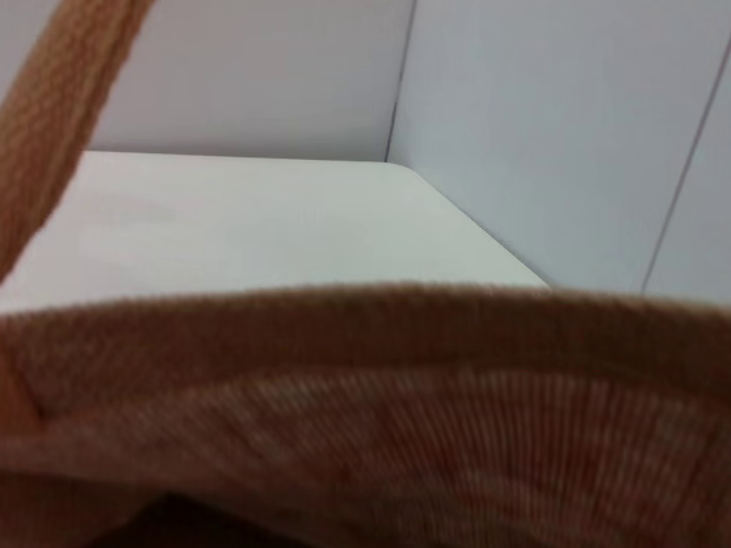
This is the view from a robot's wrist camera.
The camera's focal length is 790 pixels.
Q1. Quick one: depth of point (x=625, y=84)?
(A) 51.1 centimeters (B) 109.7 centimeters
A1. (A)

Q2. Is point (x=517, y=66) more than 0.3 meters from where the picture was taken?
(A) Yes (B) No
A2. (A)

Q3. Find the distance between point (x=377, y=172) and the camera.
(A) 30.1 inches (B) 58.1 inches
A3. (A)

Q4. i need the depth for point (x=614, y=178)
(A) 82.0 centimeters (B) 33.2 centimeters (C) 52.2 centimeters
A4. (C)

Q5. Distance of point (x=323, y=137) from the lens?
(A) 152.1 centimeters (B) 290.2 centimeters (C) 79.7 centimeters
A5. (C)

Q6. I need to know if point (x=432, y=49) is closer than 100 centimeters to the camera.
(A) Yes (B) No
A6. (A)

